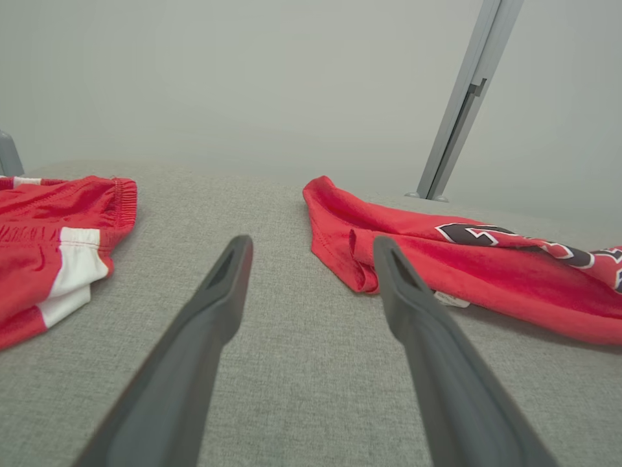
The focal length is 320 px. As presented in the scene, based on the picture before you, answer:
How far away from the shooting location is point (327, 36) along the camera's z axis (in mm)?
573

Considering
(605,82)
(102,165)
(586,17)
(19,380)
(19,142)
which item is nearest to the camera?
(19,380)

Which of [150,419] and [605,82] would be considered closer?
[150,419]

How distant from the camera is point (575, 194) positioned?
706 mm

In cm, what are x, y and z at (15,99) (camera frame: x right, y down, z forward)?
(-65.7, -29.8, 68.3)

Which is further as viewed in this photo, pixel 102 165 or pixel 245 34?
pixel 245 34

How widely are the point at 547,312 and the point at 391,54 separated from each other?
53.3cm

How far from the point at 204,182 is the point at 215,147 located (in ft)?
1.156

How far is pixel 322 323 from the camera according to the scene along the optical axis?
0.736 ft

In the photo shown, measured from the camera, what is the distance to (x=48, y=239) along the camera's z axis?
214 millimetres

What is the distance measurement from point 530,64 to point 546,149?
0.190m

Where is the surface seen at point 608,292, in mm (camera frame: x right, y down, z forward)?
(235, 47, 235)

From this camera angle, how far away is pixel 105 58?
0.624 m

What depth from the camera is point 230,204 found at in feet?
1.143

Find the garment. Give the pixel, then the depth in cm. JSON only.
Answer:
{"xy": [511, 279], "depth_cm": 25.2}

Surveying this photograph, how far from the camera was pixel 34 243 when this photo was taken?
209 millimetres

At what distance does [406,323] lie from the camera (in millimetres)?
77

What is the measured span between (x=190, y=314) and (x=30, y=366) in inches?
6.96
